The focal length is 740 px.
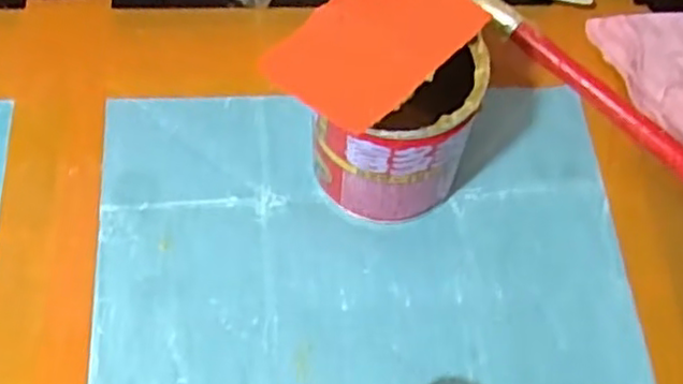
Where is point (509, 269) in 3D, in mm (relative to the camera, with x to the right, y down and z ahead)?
(71, 33, 314)

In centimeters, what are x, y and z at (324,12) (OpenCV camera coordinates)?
(-0.6, -6.7, 27.9)

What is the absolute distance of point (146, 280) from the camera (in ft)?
0.996

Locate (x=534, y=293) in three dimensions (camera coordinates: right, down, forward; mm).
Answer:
(81, 43, 309)

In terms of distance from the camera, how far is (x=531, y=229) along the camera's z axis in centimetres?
32.1

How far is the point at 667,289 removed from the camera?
31.0 cm

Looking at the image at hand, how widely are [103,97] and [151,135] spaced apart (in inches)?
1.27

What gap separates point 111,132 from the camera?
13.24 inches

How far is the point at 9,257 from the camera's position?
303 millimetres

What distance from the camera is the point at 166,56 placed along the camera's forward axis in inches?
14.20

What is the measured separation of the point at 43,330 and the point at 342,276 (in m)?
0.122

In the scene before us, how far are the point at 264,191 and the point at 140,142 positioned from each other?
0.063m

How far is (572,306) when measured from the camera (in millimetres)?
307

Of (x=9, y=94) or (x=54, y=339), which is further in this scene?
(x=9, y=94)

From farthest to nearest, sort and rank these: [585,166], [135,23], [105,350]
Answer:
[135,23], [585,166], [105,350]

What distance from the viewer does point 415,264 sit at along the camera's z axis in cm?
31.2

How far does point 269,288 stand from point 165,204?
0.060m

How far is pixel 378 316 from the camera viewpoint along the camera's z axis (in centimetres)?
30.0

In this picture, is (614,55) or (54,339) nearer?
(54,339)

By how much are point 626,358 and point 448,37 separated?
14.6 centimetres

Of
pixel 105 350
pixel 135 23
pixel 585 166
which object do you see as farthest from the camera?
pixel 135 23

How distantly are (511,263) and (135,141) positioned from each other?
0.576 feet
